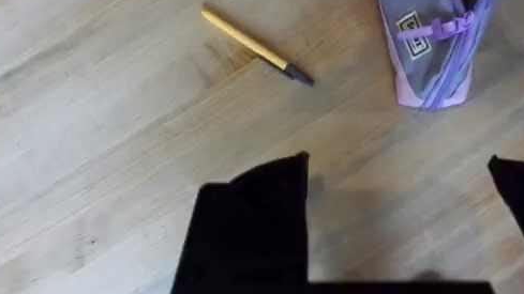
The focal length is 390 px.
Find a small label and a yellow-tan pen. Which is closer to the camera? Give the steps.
Small label: at (418, 47), depth ≈ 36.2 cm
Yellow-tan pen: at (289, 70), depth ≈ 40.5 cm
Depths: 36.2 < 40.5
Closer: small label
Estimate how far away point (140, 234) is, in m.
0.393
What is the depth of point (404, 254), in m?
0.381
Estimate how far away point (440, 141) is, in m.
0.397
